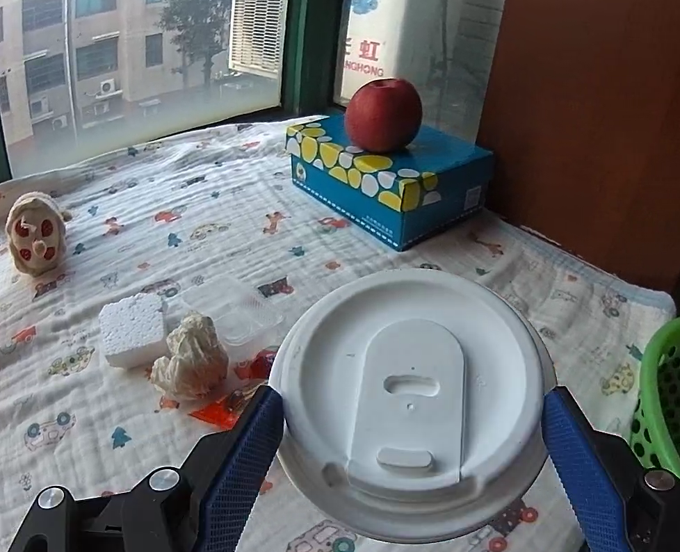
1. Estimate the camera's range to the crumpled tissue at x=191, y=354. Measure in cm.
Estimated at 28.0cm.
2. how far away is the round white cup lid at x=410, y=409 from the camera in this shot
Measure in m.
Around 0.112m.
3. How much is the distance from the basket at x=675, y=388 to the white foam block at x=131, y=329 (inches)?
About 20.3in apart.
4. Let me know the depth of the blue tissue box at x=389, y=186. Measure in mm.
Depth: 419mm.
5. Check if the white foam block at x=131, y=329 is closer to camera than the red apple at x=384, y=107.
yes
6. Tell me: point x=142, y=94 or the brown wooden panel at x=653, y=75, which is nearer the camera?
The brown wooden panel at x=653, y=75 sits closer.
